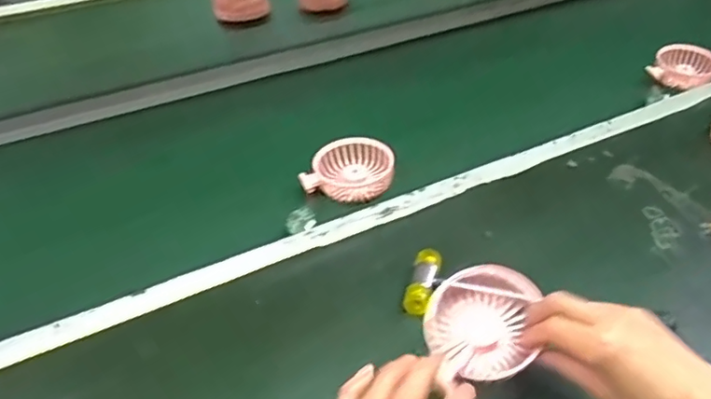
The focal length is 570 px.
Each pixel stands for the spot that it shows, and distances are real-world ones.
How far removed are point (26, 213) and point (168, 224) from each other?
0.513 ft

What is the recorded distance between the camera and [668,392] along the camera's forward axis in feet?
1.078

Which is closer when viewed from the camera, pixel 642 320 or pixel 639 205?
pixel 642 320

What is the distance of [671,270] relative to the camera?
1.743 feet

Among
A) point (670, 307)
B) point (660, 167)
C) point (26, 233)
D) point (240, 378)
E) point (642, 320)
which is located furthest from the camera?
point (26, 233)

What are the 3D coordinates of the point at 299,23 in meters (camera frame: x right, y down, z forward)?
(-0.090, -0.311, 1.087)

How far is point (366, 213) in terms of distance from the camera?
623 millimetres

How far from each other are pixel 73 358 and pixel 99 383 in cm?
4.3

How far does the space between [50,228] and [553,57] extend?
29.13 inches

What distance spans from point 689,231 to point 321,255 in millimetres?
381

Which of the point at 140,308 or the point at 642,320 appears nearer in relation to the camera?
the point at 642,320

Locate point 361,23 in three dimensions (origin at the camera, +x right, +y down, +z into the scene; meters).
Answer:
(0.020, -0.314, 1.074)

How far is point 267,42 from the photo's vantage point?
1098 millimetres

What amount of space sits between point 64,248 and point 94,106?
7.45 inches

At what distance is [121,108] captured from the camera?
0.839 metres

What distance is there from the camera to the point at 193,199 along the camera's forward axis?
0.842m

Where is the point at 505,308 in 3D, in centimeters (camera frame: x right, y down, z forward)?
(12.4, 8.9, 45.1)

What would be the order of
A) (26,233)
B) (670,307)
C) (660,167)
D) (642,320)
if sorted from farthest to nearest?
(26,233)
(660,167)
(670,307)
(642,320)

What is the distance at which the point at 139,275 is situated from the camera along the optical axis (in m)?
0.821

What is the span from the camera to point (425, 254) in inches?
21.12

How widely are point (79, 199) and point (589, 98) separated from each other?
74.1 centimetres

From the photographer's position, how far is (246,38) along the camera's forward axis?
1.087 metres

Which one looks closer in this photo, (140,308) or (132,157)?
(140,308)
